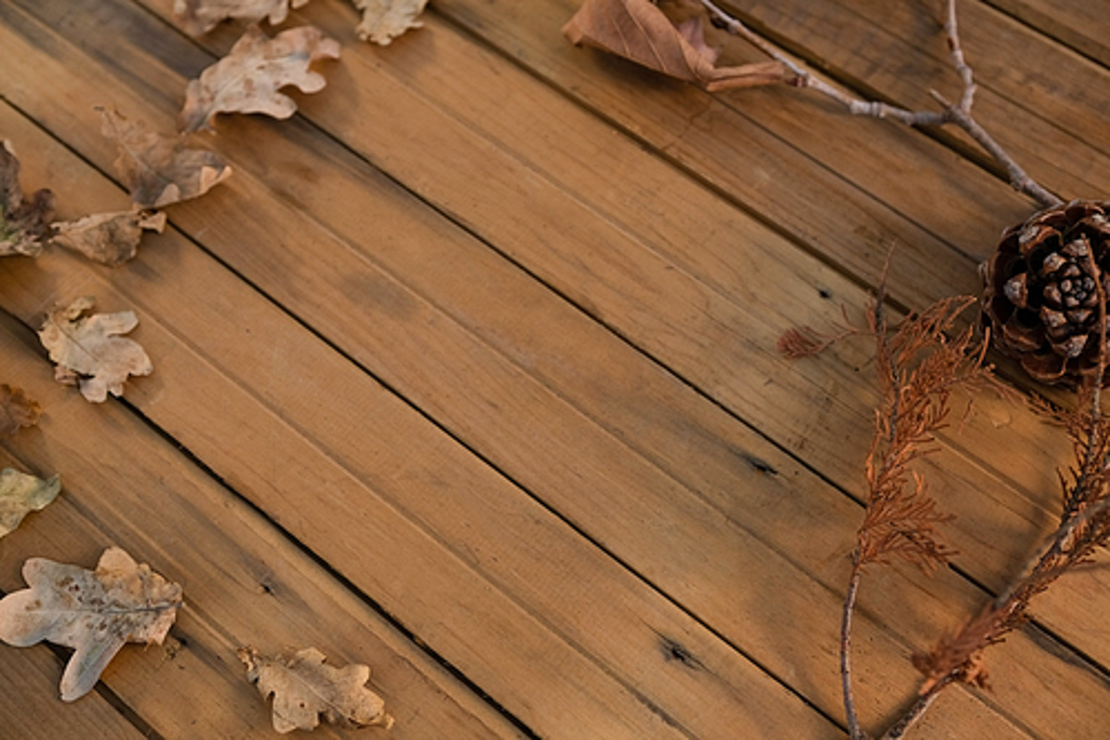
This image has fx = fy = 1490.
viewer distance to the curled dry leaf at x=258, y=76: 28 inches
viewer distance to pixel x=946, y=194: 27 inches
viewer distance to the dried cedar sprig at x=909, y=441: 23 inches
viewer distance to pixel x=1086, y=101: 28 inches
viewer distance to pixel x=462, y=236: 27 inches
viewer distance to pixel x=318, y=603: 25 inches
